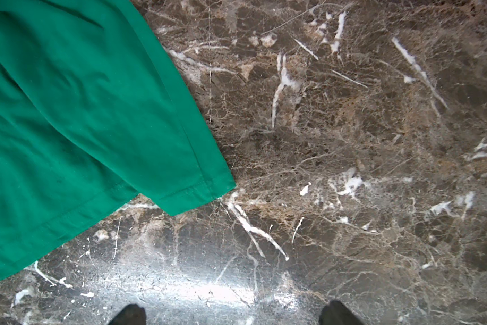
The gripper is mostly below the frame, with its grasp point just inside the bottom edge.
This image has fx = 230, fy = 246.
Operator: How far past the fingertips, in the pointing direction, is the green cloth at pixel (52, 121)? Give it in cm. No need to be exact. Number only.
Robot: 17
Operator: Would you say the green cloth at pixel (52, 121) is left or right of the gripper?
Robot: left
